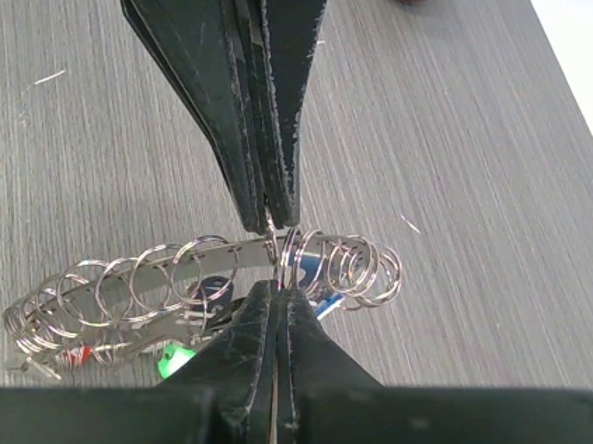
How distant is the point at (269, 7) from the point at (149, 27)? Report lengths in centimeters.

2.4 centimeters

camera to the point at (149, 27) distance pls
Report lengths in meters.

0.104 meters

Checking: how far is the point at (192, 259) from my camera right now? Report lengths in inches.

6.8 inches

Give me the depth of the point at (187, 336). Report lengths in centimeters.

20.2 centimeters

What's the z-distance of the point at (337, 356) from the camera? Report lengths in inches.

3.8 inches

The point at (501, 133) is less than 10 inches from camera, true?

no

